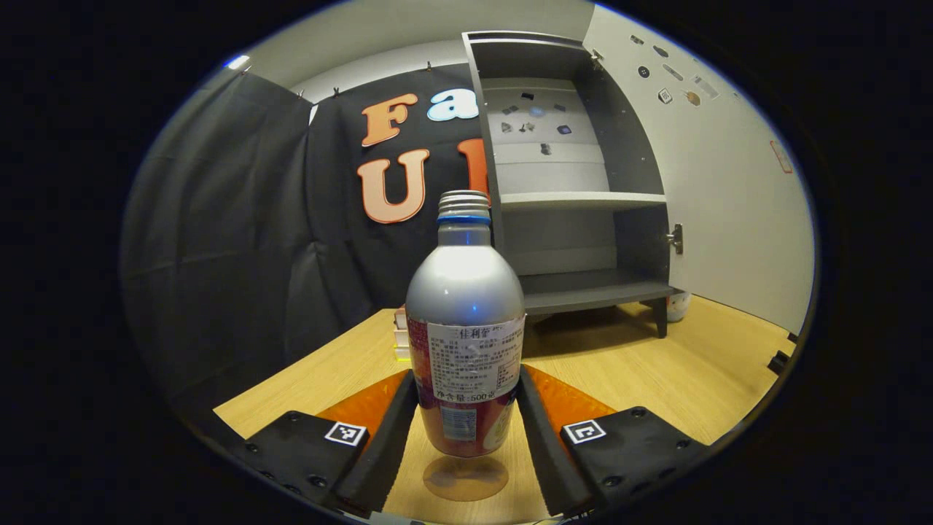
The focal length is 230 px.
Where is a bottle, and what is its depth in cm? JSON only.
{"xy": [464, 301], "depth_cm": 9.4}
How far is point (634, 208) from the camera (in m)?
0.449
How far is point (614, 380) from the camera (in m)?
0.279
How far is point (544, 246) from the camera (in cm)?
61.3
